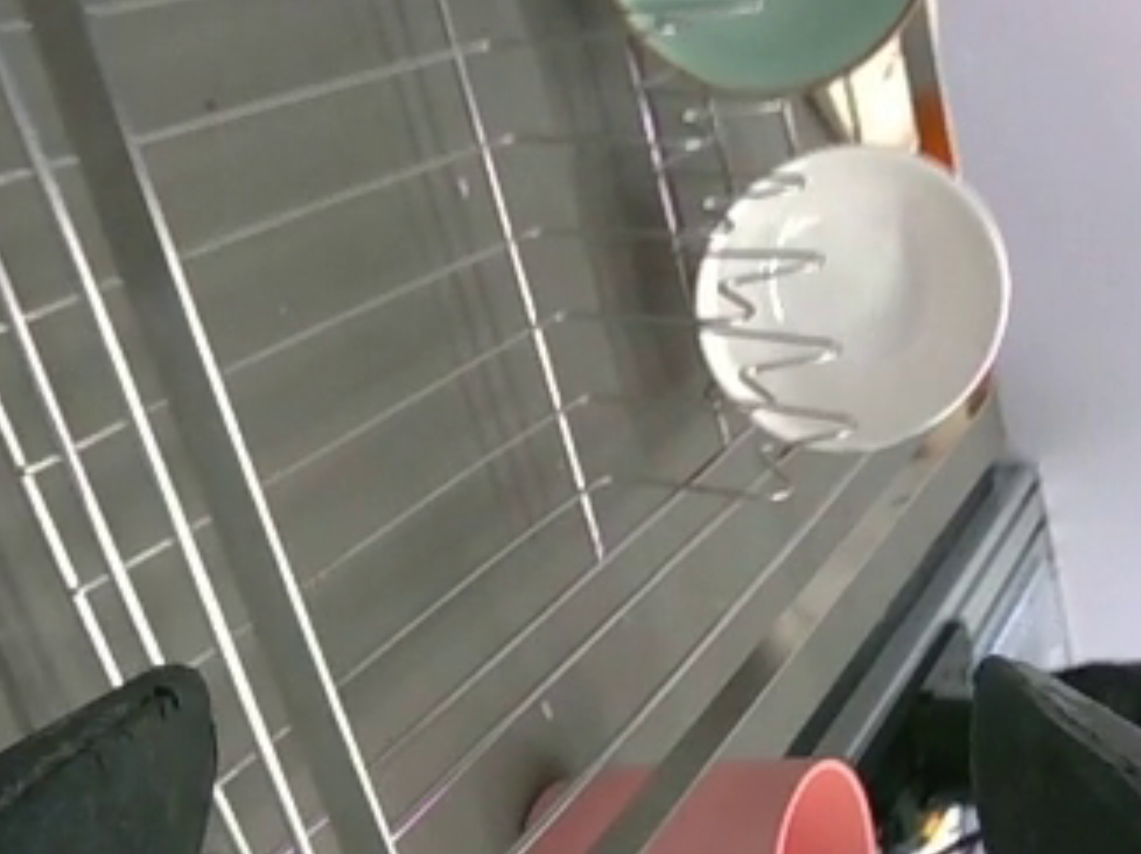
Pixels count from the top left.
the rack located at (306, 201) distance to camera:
40 cm
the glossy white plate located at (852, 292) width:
12 cm
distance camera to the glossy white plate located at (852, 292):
53 cm
